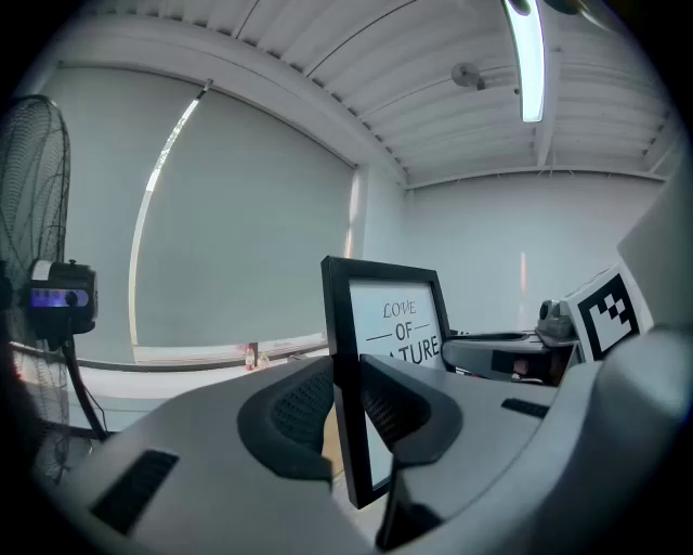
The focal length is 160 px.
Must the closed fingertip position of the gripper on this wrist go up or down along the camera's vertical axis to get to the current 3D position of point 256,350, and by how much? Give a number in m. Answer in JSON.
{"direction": "down", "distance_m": 0.576}

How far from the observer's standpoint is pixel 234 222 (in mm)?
1060

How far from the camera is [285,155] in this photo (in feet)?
4.210

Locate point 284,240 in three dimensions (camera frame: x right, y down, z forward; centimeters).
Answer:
(-55.2, -31.9, 137.6)

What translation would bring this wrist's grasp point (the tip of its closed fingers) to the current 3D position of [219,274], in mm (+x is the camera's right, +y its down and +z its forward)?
(-932, -63, 903)

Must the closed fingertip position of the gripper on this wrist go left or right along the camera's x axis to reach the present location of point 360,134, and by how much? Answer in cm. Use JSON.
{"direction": "right", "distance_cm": 14.5}

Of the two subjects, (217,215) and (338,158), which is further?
(338,158)

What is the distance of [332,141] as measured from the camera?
1.559 m

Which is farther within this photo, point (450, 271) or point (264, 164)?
point (450, 271)

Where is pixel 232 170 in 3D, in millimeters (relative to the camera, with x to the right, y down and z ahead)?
(-884, -816, 983)

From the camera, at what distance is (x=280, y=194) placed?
51.60 inches

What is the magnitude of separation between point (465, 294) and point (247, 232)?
2638 millimetres

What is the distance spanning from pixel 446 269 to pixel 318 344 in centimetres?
203.3

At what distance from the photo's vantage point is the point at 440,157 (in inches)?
74.67

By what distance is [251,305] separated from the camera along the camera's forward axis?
120.1 cm

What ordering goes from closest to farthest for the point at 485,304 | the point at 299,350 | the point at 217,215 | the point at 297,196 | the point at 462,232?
the point at 217,215 < the point at 297,196 < the point at 299,350 < the point at 485,304 < the point at 462,232

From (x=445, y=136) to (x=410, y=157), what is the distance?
0.615 m

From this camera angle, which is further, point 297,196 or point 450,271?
point 450,271

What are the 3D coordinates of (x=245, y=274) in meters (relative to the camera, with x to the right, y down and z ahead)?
(-0.789, -0.010, 1.155)

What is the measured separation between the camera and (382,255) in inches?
82.73

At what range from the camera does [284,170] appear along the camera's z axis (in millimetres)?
1300

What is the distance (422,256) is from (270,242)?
213.9cm

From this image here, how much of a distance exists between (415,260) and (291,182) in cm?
203.2

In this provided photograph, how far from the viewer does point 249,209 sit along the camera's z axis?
113.2cm

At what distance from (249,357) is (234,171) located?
1490 mm

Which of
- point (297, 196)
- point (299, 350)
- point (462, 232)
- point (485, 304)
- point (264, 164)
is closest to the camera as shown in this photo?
point (264, 164)

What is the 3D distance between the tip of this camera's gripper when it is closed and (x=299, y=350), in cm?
176.6
